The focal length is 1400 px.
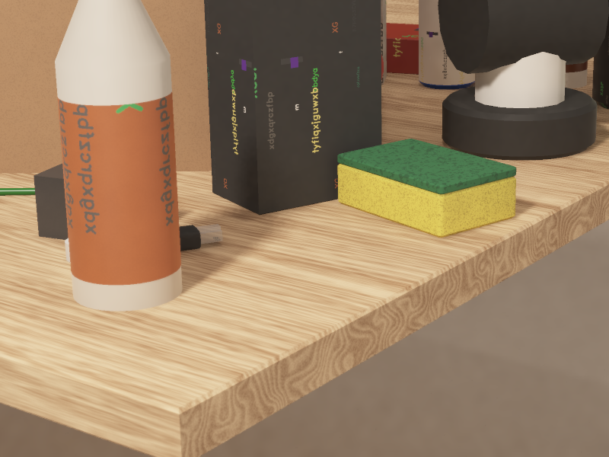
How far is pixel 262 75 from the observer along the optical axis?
0.896 m

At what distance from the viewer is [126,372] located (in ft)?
2.226

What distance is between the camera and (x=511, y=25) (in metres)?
1.011

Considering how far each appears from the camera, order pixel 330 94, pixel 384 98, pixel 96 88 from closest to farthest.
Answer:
1. pixel 96 88
2. pixel 330 94
3. pixel 384 98

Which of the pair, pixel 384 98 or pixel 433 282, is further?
pixel 384 98

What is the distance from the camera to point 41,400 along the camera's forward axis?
69.6 cm

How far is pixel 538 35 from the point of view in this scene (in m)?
1.023

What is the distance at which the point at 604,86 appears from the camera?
3.877 ft

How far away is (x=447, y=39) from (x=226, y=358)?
46.2 centimetres

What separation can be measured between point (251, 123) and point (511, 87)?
9.34 inches

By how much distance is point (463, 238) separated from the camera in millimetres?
866

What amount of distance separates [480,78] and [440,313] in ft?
0.987

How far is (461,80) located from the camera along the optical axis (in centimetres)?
127.8

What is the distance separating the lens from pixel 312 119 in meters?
0.924

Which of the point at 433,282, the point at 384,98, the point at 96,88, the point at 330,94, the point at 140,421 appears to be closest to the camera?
the point at 140,421

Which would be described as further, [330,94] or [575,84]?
[575,84]

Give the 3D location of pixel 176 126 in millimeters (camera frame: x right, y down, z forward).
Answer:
(-94, -74, 1021)

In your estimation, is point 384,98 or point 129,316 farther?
point 384,98

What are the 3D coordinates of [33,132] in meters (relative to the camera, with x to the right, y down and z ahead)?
(-0.199, -0.070, 1.027)

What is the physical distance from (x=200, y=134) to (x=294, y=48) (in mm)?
145

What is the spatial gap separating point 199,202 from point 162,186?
0.668 ft

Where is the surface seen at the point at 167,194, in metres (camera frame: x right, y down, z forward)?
(-0.074, -0.018, 0.754)

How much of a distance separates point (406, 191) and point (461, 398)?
1.500 metres
